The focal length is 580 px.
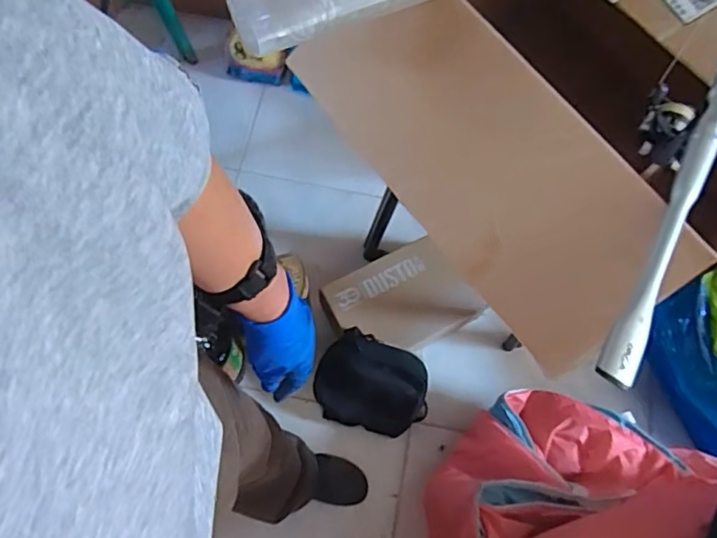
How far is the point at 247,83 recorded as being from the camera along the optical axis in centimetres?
144.1

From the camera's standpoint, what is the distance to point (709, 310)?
42.79 inches

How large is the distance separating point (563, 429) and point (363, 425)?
37.9 centimetres

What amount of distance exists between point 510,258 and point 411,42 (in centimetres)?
25.5

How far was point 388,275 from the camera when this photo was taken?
3.902 feet

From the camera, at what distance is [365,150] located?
2.101 feet

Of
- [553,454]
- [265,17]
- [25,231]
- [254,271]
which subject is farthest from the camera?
[553,454]

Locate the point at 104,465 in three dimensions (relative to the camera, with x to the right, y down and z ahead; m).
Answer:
(-0.079, 0.061, 0.178)

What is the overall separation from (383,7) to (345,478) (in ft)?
2.905

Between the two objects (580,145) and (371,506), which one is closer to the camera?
(580,145)

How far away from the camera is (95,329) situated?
6.70 inches

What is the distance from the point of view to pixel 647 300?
1.547 feet

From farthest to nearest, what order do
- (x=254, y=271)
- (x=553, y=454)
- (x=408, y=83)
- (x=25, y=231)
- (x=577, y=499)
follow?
(x=553, y=454) → (x=577, y=499) → (x=408, y=83) → (x=254, y=271) → (x=25, y=231)

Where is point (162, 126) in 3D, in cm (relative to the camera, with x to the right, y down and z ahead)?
(-9.4, -6.8, 27.5)

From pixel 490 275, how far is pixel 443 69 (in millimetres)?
226

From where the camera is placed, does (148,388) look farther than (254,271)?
No

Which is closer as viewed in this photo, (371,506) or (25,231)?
(25,231)

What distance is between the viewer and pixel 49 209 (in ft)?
0.488

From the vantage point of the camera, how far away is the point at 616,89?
2.846 ft

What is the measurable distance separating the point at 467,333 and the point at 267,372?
802mm

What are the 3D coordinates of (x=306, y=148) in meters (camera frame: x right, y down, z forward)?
(-0.125, -0.288, 1.373)

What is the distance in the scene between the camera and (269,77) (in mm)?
1425

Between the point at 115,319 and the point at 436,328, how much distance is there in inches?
39.57
